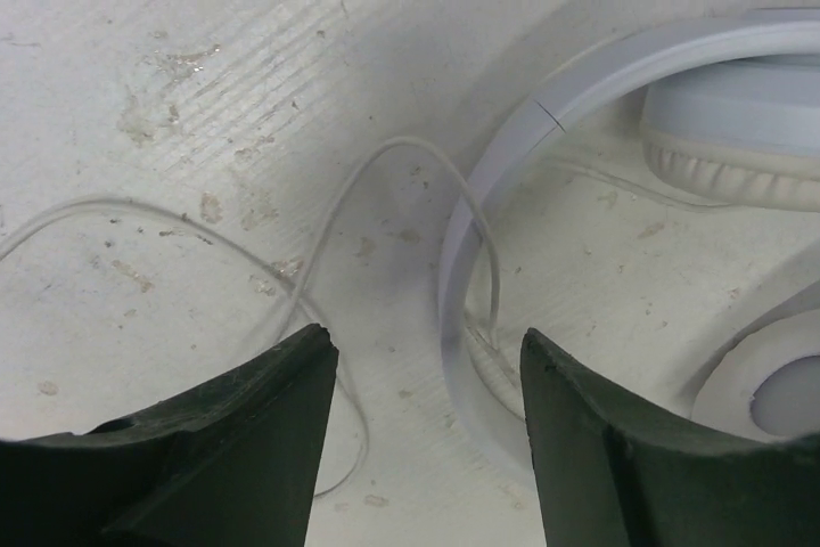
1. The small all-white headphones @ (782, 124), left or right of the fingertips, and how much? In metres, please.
0.085 to the right
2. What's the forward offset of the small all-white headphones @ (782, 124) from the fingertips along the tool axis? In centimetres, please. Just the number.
2.0
